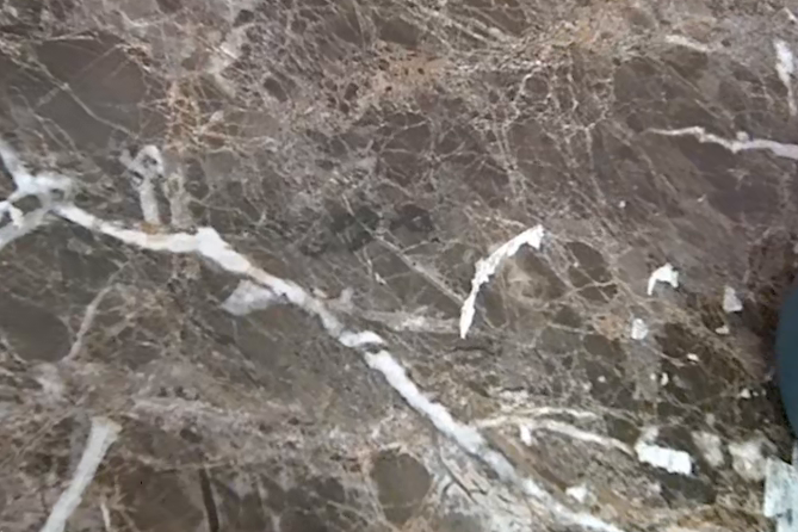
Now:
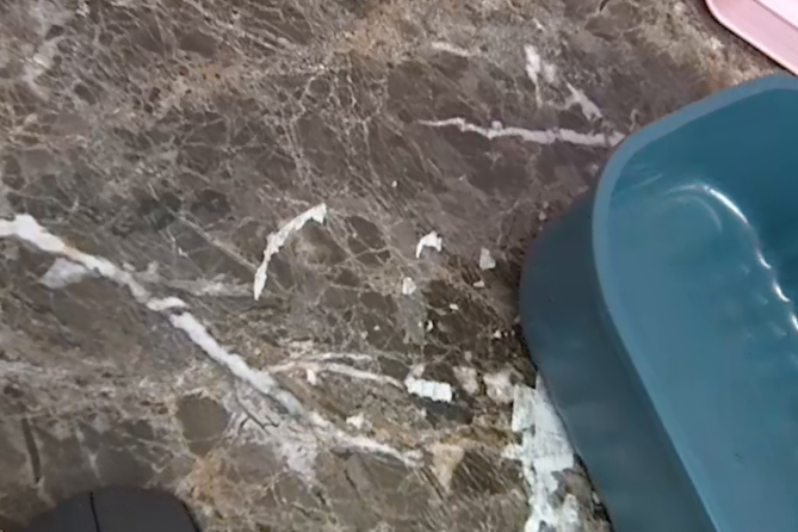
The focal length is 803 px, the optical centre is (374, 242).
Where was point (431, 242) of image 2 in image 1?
[665, 277]
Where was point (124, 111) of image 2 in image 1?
[317, 110]
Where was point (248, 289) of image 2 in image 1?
[454, 325]
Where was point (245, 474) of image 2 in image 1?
out of view
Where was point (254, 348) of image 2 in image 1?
[460, 398]
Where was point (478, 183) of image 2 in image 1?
[721, 205]
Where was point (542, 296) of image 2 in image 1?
out of view
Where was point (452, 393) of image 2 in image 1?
[691, 464]
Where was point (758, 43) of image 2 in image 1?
out of view
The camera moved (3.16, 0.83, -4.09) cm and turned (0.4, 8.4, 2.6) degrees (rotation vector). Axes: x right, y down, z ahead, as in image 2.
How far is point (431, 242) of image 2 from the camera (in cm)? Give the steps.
Match in image 1: (665, 277)
Lens distortion: small
Without the rotation = (665, 277) rotated by (-0.4, -8.4, -2.6) degrees = (539, 271)
Shift in x = 539 − 431 = 108 px
Pixels from centre = 539 − 374 = 165 px
Depth = (focal length × move right − pixels from centre × move ahead) / shift = (803 × 3.16 − 165 × (-4.09)) / 108 = (2537.48 − (-674.85)) / 108 = 3212.33 / 108 = 29.7 cm
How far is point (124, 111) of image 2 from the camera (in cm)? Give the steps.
Match in image 1: (317, 110)
Lens distortion: small, but non-square pixels can throw off triangulation
Estimated depth ≈ 26.6 cm
